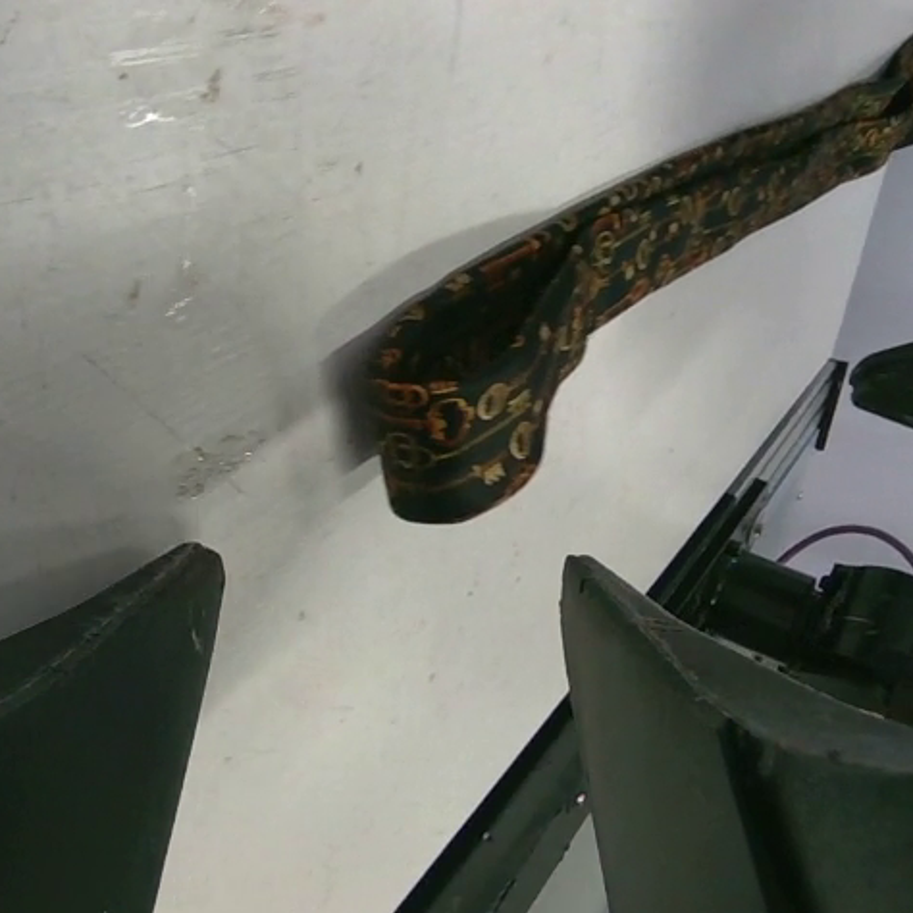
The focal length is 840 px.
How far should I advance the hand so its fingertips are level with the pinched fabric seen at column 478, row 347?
5.1cm.

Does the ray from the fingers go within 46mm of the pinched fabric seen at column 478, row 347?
Yes.

